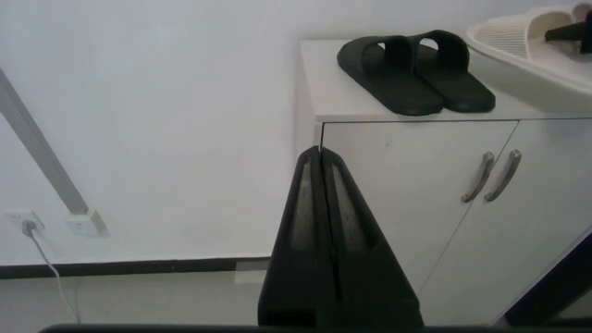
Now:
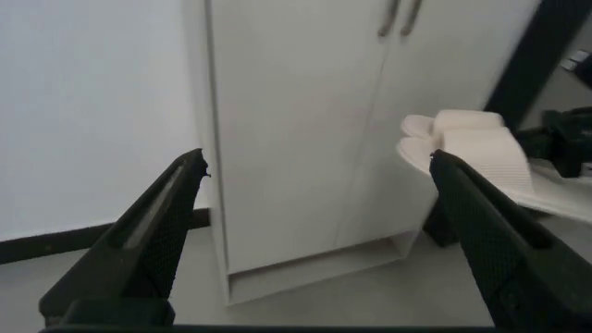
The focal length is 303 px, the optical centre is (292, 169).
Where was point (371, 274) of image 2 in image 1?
out of view
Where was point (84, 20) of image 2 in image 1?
[230, 133]
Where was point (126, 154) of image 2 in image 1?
[239, 215]
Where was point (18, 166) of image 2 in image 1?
[167, 216]
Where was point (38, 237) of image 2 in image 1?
[169, 260]
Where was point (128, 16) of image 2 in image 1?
[260, 130]
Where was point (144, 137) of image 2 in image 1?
[255, 206]
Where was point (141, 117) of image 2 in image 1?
[256, 193]
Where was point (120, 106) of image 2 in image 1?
[242, 186]
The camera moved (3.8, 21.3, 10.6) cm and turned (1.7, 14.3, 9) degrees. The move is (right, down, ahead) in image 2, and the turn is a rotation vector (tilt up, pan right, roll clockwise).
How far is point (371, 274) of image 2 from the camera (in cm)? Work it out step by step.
Match in image 1: out of view, so can't triangulate
Estimated depth ≈ 77.7 cm
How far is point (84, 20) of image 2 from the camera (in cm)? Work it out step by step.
Match in image 1: (230, 133)
Lens distortion: small
Without the rotation = (230, 133) rotated by (-1.7, -14.3, -9) degrees = (141, 157)
Parallax in y = 157 - 20 = 137 px
Pixels from centre = 157 - 169 = -12 px
Depth = (focal length × move down - pixels from centre × move ahead) / parallax = (303 × 21.3 - (-12) × 10.6) / 137 = (6453.9 - (-127.2)) / 137 = 6581.1 / 137 = 48.0 cm
